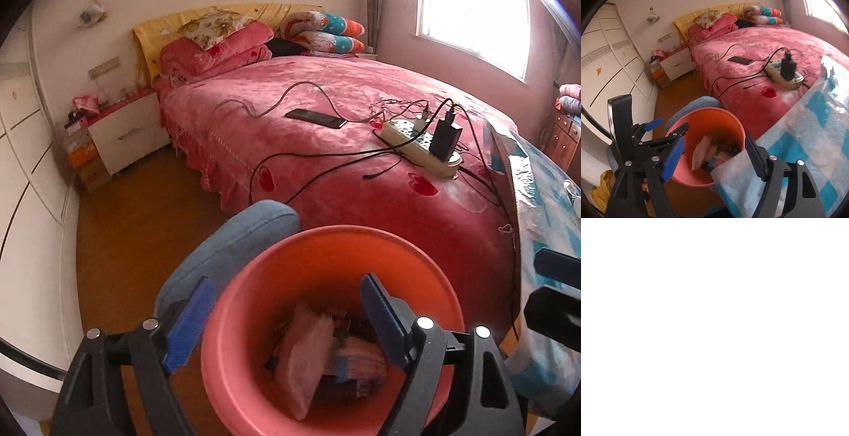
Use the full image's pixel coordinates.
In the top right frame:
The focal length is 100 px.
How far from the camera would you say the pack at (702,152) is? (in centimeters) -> Approx. 31.0 cm.
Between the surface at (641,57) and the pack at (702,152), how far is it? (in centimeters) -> Approx. 206.5 cm.
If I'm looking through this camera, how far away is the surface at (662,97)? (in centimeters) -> Approx. 145.4 cm.
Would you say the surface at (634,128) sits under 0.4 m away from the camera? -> Yes.
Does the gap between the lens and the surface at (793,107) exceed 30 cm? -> No.
